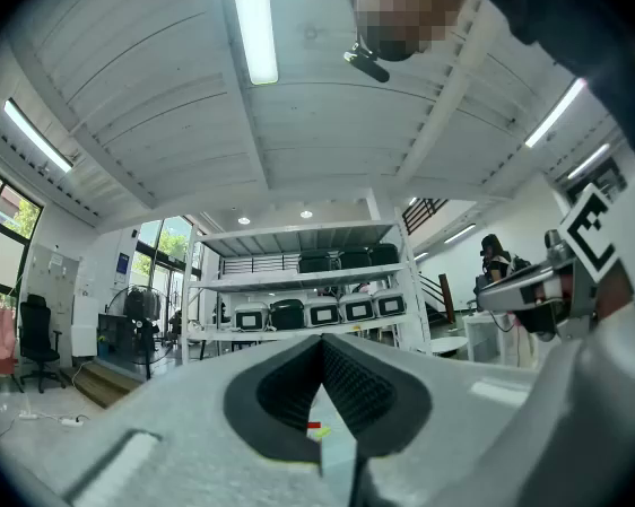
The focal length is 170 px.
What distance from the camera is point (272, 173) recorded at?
207.0cm

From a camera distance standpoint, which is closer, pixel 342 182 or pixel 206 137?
pixel 206 137

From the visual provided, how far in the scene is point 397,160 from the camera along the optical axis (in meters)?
2.02

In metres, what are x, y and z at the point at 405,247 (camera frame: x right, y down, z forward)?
(0.793, -0.050, 1.431)

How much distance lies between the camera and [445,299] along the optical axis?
3693mm

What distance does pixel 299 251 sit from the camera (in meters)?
1.98

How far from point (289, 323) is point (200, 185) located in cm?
222.7

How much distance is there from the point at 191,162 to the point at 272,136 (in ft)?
3.56

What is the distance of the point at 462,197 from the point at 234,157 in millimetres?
3705

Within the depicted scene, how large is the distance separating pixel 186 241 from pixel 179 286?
1.49m

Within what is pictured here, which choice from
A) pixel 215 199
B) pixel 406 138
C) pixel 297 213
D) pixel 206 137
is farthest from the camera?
pixel 297 213

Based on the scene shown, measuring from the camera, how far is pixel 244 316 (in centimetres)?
132.0

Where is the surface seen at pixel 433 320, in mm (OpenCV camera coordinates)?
(2958, 1726, 3683)

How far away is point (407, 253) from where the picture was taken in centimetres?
139.0

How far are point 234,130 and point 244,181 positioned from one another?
2.611 feet

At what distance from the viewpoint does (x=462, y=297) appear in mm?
3734

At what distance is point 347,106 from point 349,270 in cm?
154.1

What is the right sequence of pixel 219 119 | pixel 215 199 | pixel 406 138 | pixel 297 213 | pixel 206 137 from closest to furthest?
1. pixel 219 119
2. pixel 206 137
3. pixel 406 138
4. pixel 215 199
5. pixel 297 213

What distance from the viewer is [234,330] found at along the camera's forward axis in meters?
1.27

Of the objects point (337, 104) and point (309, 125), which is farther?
point (309, 125)

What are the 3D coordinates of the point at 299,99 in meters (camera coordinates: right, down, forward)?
(-0.164, -1.382, 1.205)

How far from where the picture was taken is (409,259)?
135.8 centimetres

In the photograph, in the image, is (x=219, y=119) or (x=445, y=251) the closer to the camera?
(x=219, y=119)
